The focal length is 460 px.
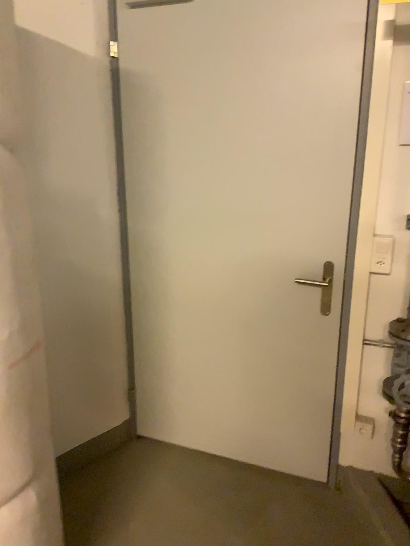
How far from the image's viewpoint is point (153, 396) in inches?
91.7

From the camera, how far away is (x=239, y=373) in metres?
2.11

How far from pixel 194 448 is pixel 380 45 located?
1.95 meters

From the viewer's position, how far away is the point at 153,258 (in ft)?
6.95

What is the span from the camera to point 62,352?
2033 mm

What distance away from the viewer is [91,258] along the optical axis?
2.06 m

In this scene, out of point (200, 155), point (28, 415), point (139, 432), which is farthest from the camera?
point (139, 432)

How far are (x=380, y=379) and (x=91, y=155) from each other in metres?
1.54

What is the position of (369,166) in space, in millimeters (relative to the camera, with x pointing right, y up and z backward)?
(599, 365, -1652)

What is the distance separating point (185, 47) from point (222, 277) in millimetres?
956

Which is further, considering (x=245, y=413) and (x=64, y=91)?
(x=245, y=413)

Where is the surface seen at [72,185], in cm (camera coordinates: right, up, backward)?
(-55, 34, -192)

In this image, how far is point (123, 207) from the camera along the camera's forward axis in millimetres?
2107

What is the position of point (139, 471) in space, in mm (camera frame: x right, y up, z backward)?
(-314, -983, -2189)

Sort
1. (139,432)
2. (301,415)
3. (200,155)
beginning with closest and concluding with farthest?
(200,155) → (301,415) → (139,432)

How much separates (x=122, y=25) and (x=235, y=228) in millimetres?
966

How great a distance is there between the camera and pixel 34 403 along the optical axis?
126 cm

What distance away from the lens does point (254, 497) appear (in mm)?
2023

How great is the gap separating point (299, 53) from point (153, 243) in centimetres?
99

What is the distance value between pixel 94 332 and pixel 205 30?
139 centimetres

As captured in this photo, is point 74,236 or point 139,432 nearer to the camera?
point 74,236

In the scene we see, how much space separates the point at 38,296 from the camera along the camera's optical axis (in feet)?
5.88

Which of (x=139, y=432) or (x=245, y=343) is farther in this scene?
(x=139, y=432)
